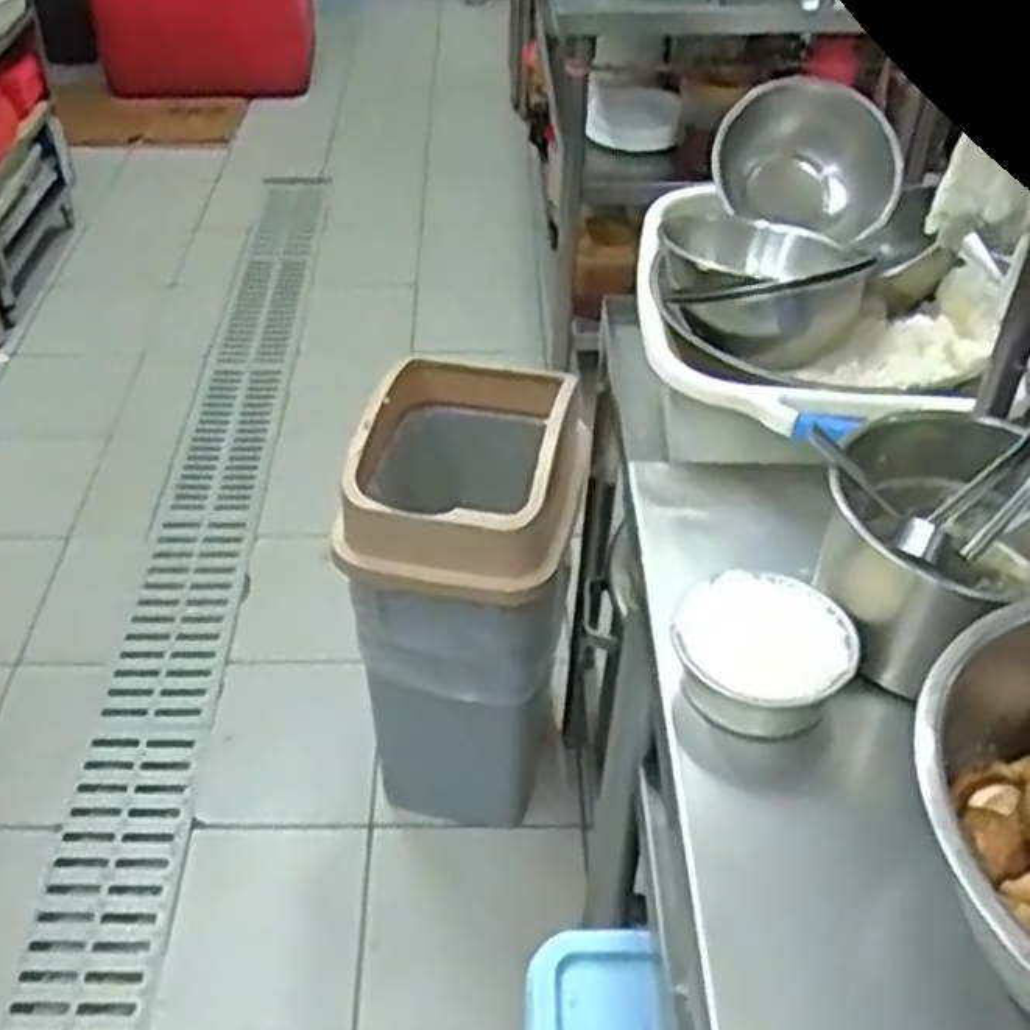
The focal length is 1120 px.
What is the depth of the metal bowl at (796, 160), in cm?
106.9
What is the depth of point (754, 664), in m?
0.710
